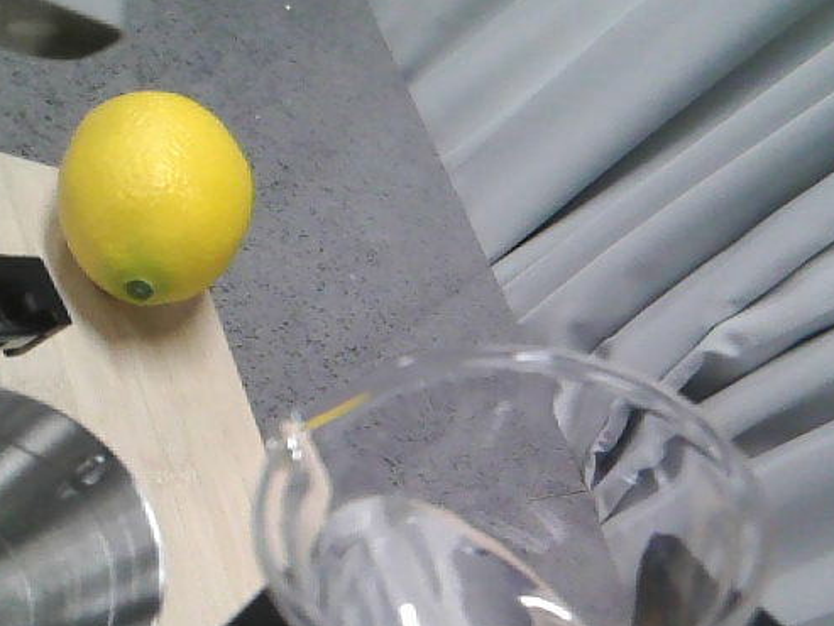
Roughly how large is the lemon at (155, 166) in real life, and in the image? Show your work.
True span ≈ 7.4 cm
Opposite edges: (155, 92), (155, 303)
Span in pixels = 303 − 92 = 211 px
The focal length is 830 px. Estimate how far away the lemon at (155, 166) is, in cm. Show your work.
Distance = focal length × true span ÷ span in pixels = 830 × 7.4 ÷ 211 = 29.1 cm
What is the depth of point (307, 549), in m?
0.10
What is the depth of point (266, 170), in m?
0.48
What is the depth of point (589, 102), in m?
0.64
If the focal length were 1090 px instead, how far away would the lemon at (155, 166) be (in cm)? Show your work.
Distance = focal length × true span ÷ span in pixels = 1090 × 7.4 ÷ 211 = 38.2 cm
